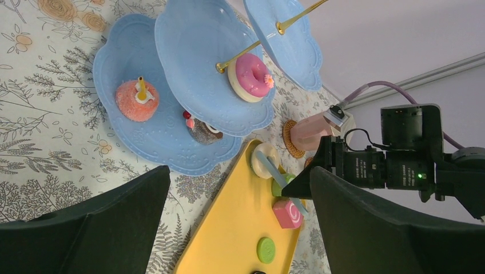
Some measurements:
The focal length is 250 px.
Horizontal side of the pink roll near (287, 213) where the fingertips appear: left
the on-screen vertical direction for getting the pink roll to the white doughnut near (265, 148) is up
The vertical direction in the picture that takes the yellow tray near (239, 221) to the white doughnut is up.
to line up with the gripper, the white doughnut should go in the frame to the left.
